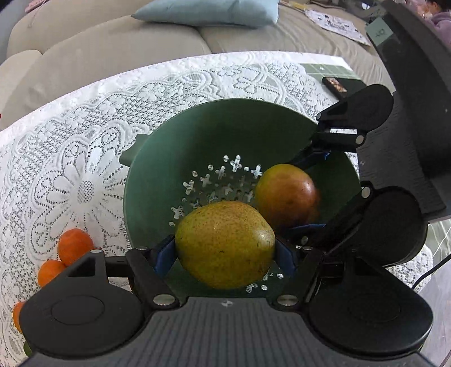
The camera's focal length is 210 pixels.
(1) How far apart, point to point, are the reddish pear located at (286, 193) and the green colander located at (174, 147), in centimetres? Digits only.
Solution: 10.9
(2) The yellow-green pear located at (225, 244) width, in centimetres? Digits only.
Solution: 6.1
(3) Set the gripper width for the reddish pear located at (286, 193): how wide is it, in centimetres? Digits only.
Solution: 5.7
